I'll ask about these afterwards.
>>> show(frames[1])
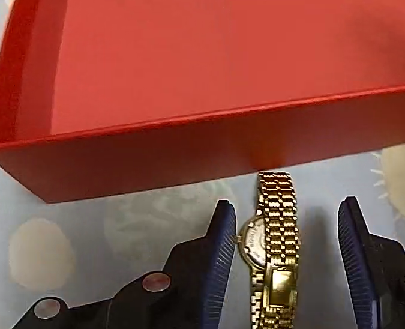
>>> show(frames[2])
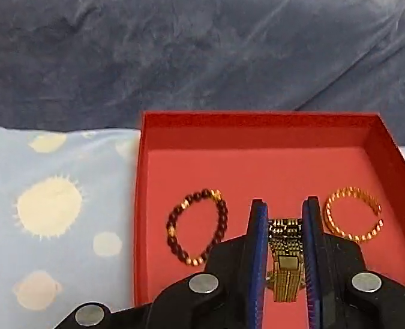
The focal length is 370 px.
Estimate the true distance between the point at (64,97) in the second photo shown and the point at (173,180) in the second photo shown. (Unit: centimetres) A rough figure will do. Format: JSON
{"result_cm": 57}
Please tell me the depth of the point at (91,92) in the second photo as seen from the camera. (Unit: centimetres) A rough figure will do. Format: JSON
{"result_cm": 80}
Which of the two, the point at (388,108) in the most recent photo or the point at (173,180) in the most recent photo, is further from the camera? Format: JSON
{"result": "point at (388,108) in the most recent photo"}
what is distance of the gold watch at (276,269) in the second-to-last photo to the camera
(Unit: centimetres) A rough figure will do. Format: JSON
{"result_cm": 12}
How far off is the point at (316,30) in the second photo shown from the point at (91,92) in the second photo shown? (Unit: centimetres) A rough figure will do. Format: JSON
{"result_cm": 51}
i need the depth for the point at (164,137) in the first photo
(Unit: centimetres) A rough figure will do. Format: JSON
{"result_cm": 11}
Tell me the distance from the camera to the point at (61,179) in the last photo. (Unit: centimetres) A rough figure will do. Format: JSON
{"result_cm": 33}
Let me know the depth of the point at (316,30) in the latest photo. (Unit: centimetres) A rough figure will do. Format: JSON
{"result_cm": 71}
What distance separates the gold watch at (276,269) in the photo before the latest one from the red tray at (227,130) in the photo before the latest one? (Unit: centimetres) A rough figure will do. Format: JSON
{"result_cm": 5}
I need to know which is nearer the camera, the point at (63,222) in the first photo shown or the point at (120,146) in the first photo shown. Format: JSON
{"result": "point at (120,146) in the first photo shown"}
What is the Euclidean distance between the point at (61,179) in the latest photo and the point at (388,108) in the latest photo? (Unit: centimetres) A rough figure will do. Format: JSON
{"result_cm": 74}
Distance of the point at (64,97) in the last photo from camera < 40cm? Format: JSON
{"result": false}
